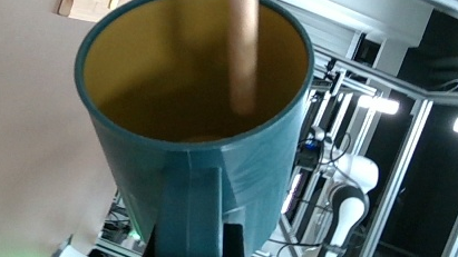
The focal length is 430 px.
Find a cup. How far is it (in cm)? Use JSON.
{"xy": [196, 167], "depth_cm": 12.5}
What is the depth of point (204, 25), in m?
0.179
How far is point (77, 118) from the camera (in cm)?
92.1
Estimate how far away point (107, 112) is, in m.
0.165
